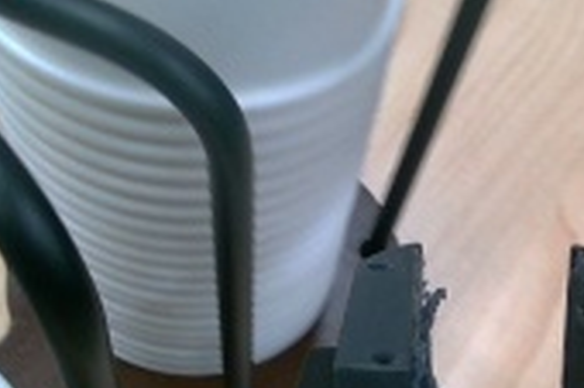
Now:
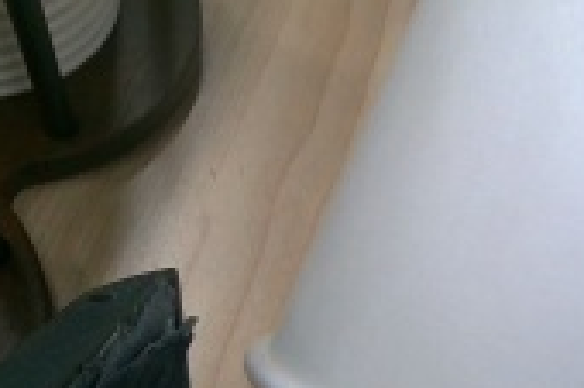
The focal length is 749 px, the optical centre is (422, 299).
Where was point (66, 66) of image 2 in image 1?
[260, 356]
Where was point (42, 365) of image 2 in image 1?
on the gripper
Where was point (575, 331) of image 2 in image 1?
out of view
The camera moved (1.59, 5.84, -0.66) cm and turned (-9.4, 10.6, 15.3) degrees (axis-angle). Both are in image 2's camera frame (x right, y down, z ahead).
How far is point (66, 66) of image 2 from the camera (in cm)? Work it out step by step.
Match in image 1: (260, 356)
Lens distortion: small
With the camera's turn undone = (260, 356) rotated by (9.4, -10.6, -15.3) degrees = (115, 296)
Shift in y = 296 − 66 = 230 px
Pixels from centre = 296 − 299 = -3 px
Depth = (focal length × move down − pixels from centre × move ahead) ÷ shift = (749 × 5.84 − (-3) × (-0.66)) ÷ 230 = (4374.16 − 1.98) ÷ 230 = 4372.18 ÷ 230 = 19.0 cm
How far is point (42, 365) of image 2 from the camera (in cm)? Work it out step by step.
Match in image 1: it moves with the camera, so can't triangulate
Depth ≈ 6.8 cm
